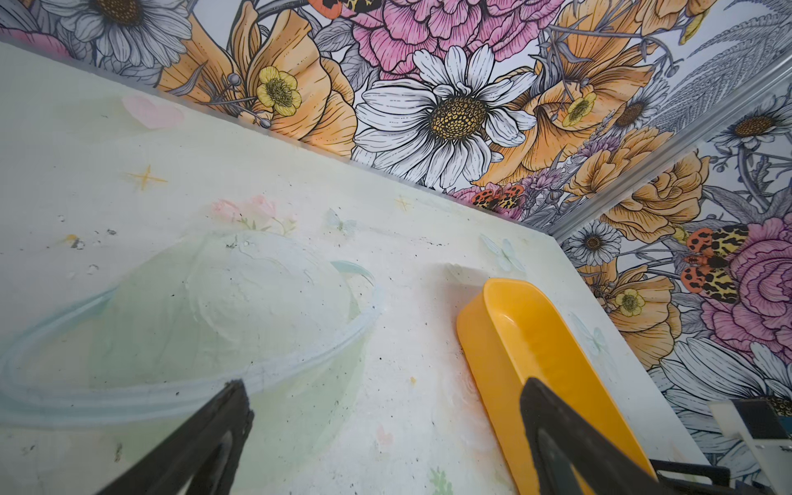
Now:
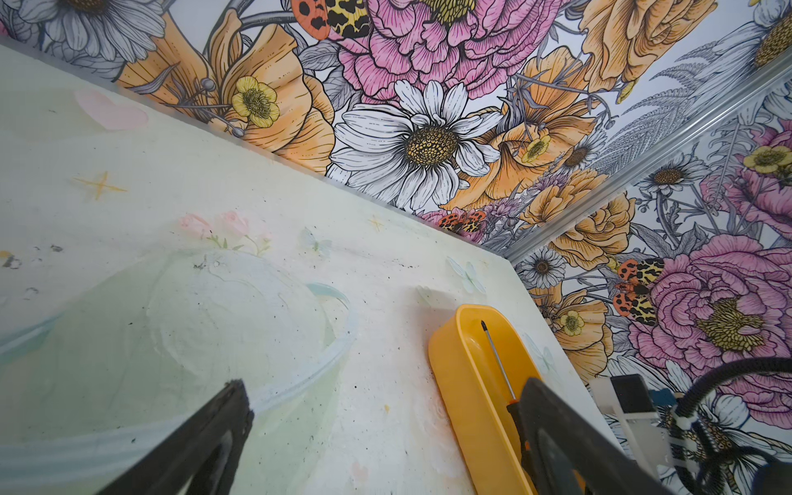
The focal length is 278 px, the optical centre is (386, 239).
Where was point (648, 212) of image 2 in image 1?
[727, 171]
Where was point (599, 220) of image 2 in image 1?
[662, 186]
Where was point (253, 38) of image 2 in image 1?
[269, 28]
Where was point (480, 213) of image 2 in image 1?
[518, 187]
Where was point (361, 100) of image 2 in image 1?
[380, 77]
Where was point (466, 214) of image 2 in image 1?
[502, 189]
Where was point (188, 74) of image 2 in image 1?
[216, 72]
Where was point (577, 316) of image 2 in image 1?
[636, 294]
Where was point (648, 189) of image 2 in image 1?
[726, 144]
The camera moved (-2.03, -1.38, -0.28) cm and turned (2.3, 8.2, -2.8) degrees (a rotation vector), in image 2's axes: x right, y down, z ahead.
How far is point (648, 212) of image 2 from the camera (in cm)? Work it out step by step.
In image 1: (727, 171)
Lens distortion: small
Without the rotation = (727, 171) rotated by (-2.3, -8.2, 2.8) degrees = (642, 205)
Disparity in y = 205 - 212 = -7 px, too small to triangulate
Depth ≈ 72.8 cm
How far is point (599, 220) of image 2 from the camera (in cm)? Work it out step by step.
In image 1: (662, 186)
Lens distortion: small
Without the rotation = (662, 186) rotated by (-2.3, -8.2, 2.8) degrees = (593, 214)
Disparity in x = 593 - 599 = -6 px, too small to triangulate
Depth ≈ 79.5 cm
